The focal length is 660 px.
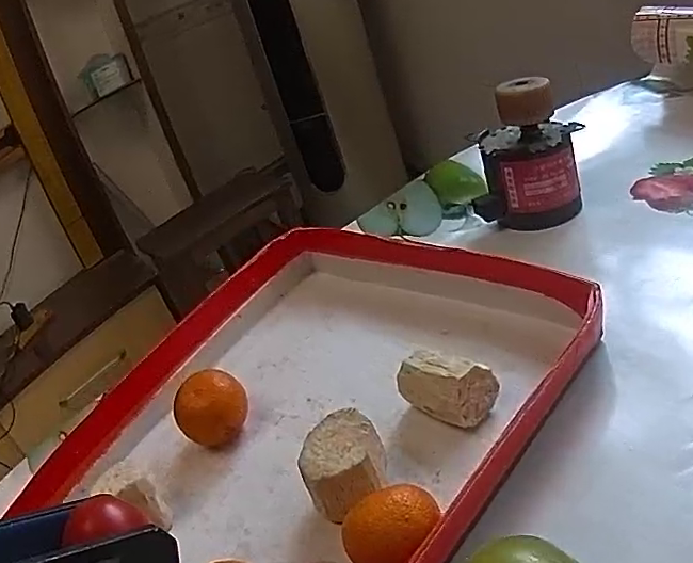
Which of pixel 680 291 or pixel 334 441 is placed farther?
pixel 680 291

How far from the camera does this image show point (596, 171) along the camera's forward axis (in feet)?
1.465

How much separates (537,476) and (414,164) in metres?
2.203

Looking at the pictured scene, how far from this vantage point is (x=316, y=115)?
6.511 ft

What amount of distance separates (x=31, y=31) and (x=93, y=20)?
0.220 metres

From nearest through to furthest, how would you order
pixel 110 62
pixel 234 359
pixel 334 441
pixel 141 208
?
pixel 334 441 < pixel 234 359 < pixel 110 62 < pixel 141 208

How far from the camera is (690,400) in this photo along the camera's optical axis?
237mm

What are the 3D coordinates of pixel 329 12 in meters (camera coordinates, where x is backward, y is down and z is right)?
(-1.884, -0.817, -0.091)

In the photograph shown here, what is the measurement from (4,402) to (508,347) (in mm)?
1653

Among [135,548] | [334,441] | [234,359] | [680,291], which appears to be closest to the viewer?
[135,548]

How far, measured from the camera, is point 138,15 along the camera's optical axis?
2020 millimetres

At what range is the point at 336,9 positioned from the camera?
189.4 cm

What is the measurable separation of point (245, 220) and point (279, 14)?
677 mm

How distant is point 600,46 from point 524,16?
24.8 centimetres

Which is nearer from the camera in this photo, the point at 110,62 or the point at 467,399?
the point at 467,399

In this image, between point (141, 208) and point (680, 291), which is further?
point (141, 208)

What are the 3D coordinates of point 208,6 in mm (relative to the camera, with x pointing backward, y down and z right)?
(-2105, -952, -517)

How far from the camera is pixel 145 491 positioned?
0.269 metres

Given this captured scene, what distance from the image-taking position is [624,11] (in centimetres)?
138.7

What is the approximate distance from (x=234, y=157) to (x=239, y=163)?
38 millimetres

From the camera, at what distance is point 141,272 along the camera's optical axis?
6.138 feet

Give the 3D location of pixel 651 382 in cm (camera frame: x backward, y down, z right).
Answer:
(-25.3, 4.0, 12.8)

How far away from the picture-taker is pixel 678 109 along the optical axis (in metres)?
0.506
